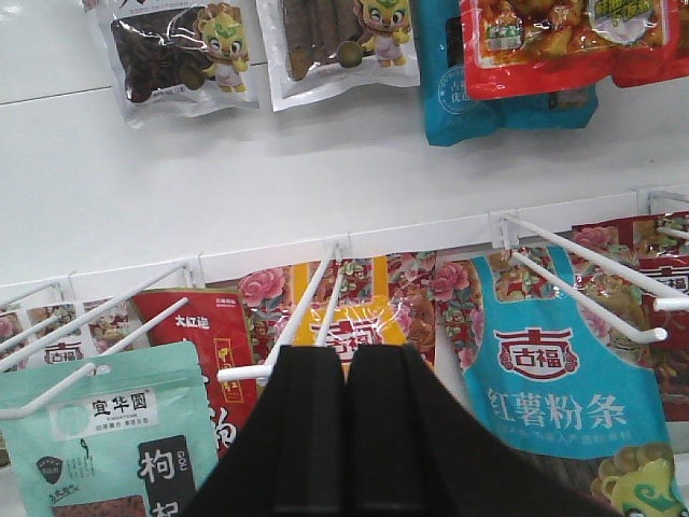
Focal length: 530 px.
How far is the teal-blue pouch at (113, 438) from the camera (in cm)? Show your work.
True span: about 13.4 cm
Opposite edges: (11, 457), (210, 422)
Apparent span = sqrt((210 - 11)^2 + (457 - 422)^2) = 202 px
Depth = focal length * true span / apparent span = 530 * 13.4 / 202 = 35.2 cm
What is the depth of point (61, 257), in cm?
56.8
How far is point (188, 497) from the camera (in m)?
0.364
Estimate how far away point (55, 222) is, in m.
0.563
